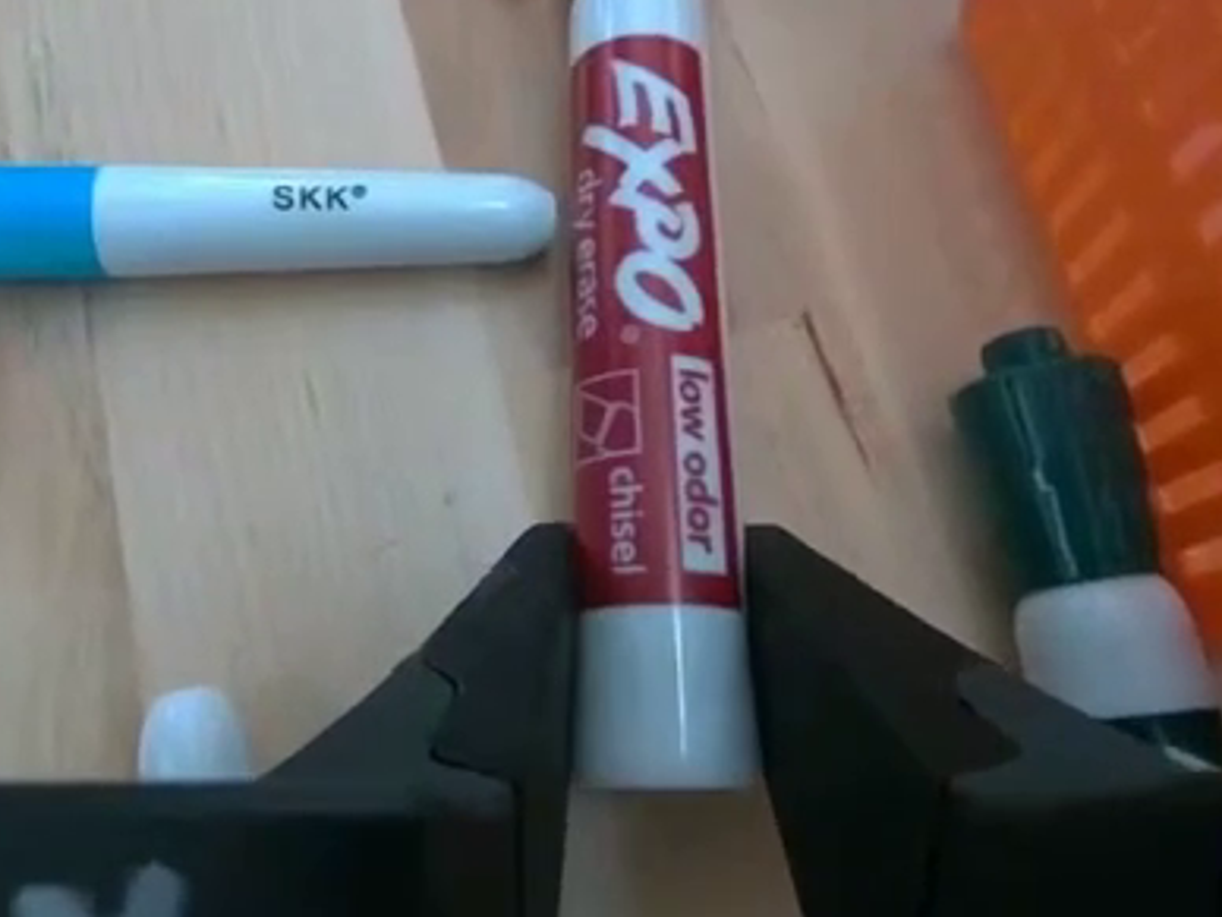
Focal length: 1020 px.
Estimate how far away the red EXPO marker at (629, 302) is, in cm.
10.6
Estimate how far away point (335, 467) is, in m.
0.111
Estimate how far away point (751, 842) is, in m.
0.103
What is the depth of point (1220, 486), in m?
0.100
